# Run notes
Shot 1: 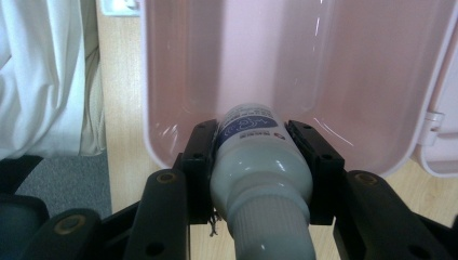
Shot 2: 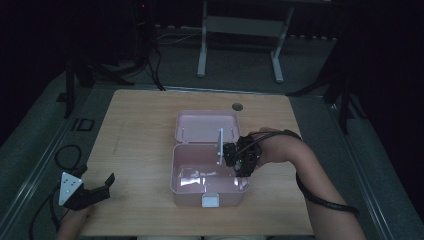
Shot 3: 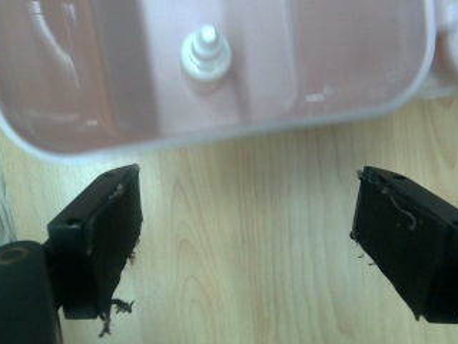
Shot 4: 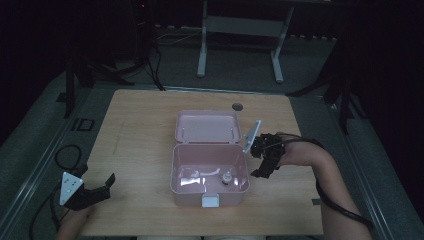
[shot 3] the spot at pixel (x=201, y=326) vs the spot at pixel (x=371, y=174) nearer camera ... the spot at pixel (x=371, y=174)
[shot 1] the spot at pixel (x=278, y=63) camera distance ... 24.3 cm
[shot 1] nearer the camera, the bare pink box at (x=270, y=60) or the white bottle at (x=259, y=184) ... the white bottle
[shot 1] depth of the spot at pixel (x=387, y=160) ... 15.6 cm
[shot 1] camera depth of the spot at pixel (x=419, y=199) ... 31.3 cm
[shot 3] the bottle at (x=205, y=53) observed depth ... 22.7 cm
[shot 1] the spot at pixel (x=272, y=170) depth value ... 6.8 cm
